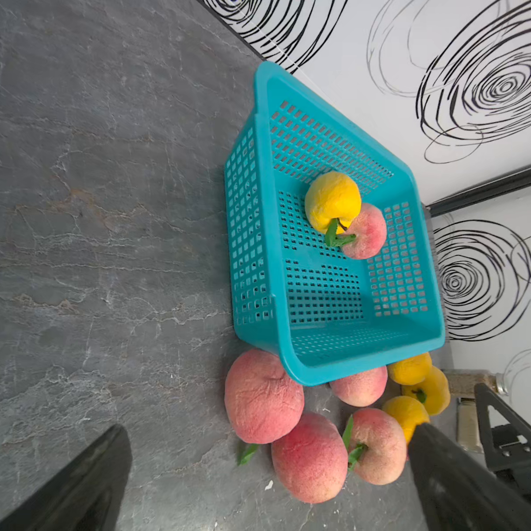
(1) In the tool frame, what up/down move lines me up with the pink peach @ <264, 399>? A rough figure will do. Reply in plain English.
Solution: The up/down move of the end effector in its own frame that lines it up with the pink peach @ <264, 399> is 11 centimeters down.
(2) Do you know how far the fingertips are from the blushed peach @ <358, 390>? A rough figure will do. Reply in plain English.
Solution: The straight-line distance between the gripper tips and the blushed peach @ <358, 390> is 29 centimeters.
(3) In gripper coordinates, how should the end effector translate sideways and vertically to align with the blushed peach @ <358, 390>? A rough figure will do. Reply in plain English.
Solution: The alignment correction needed for the blushed peach @ <358, 390> in the gripper's frame is 11 centimeters to the right and 19 centimeters down.
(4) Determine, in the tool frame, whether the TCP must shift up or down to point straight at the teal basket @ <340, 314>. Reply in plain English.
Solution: To aim directly at the teal basket @ <340, 314>, the end effector must shift, in its own frame, down.
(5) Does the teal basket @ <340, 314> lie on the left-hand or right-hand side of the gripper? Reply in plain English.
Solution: To reach the teal basket @ <340, 314>, the hand has to go right.
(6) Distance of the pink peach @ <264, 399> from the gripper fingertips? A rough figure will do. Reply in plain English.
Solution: The gap from the gripper tips to the pink peach @ <264, 399> is around 16 centimeters.
